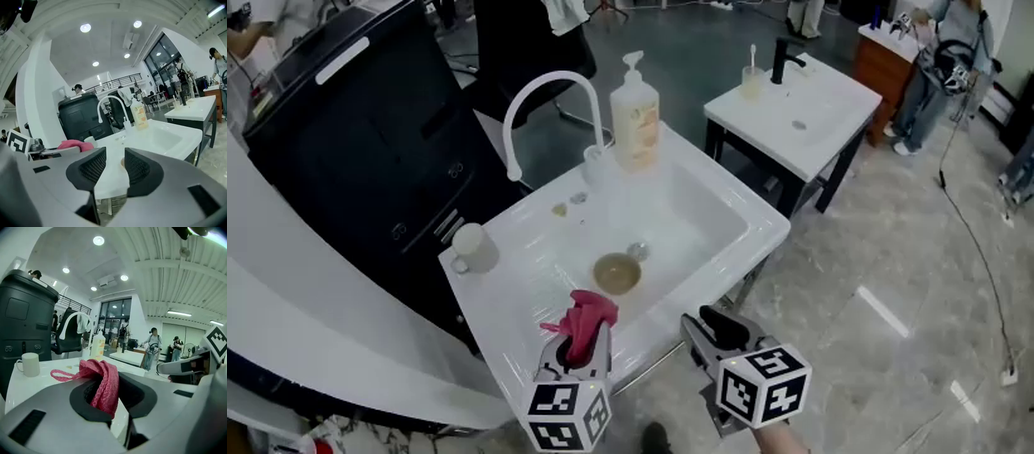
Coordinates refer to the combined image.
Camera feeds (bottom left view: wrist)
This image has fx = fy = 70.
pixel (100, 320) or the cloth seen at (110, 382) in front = cloth seen at (110, 382)
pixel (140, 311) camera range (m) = 4.6
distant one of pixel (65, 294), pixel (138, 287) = pixel (65, 294)
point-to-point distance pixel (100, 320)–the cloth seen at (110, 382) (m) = 7.0
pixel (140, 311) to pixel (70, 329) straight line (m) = 5.1
